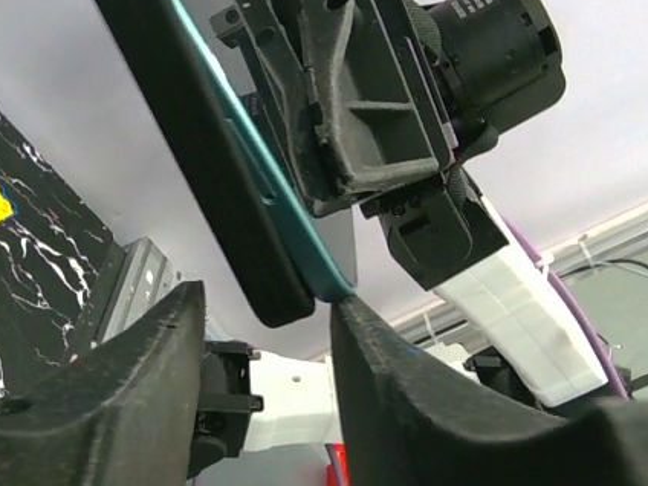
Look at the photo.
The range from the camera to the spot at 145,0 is 92 millimeters.
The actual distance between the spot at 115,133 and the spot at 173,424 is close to 576 millimeters.
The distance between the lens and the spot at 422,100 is 219 millimeters.
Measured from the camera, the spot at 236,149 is 109 millimeters away.
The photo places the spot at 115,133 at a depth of 625 millimeters.
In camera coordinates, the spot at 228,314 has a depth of 803 millimeters.
